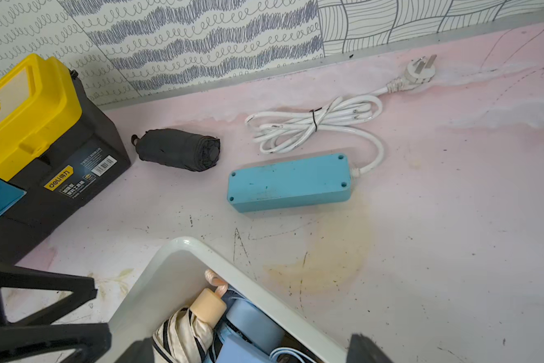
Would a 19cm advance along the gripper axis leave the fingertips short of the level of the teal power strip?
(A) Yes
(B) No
(A)
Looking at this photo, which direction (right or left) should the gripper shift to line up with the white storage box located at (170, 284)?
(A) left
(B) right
(A)
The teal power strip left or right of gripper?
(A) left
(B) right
(B)
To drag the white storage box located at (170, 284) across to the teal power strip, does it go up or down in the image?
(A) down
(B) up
(B)
